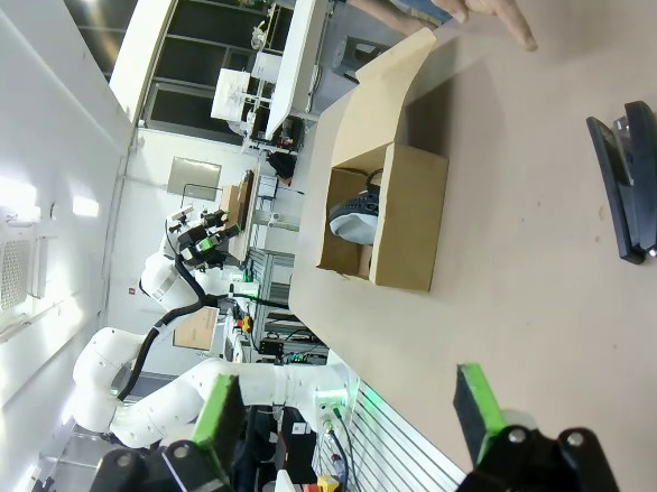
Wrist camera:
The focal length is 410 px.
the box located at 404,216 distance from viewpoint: 50.0 cm
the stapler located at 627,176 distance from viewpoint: 24.7 cm
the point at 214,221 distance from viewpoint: 101.7 cm
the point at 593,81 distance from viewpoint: 29.6 cm
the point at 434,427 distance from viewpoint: 45.2 cm
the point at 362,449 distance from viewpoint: 87.6 cm
